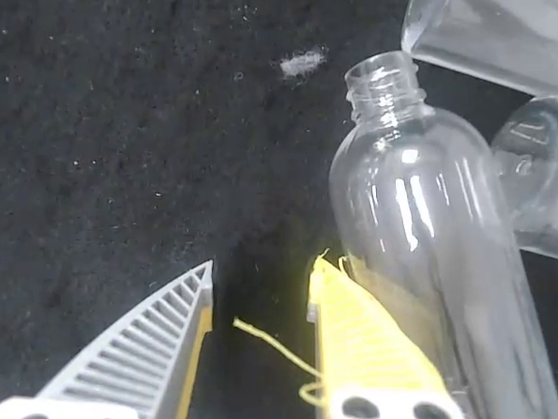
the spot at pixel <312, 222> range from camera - 154 millimetres
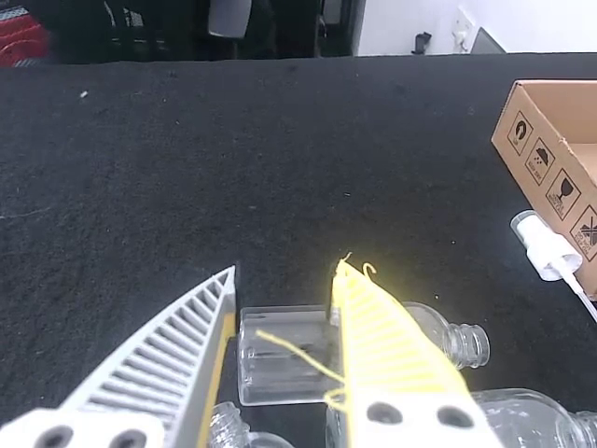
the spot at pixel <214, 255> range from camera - 265 millimetres
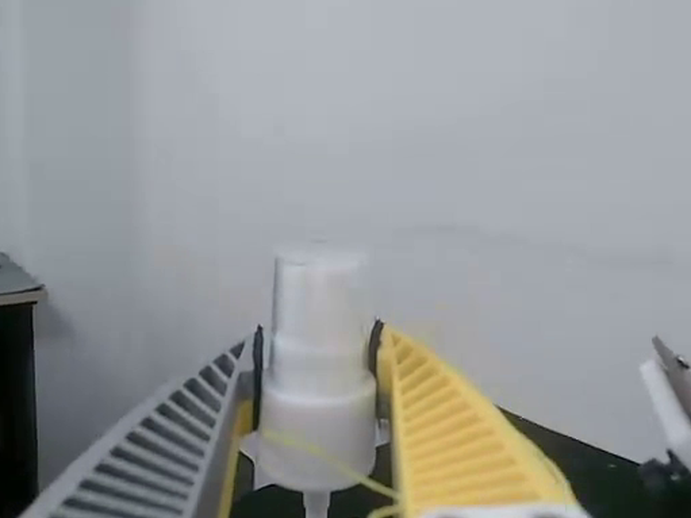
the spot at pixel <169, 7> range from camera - 1069 millimetres
